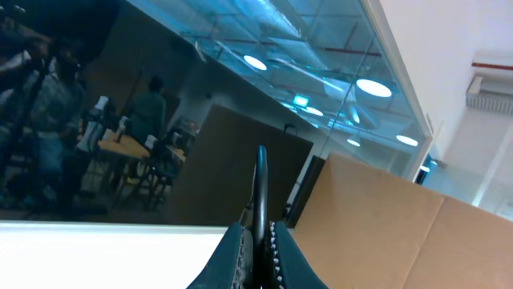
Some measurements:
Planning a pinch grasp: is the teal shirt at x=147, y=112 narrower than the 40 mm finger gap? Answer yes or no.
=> no
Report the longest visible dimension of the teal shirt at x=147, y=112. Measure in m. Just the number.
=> 0.111
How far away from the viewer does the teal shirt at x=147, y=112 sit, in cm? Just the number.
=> 53.9
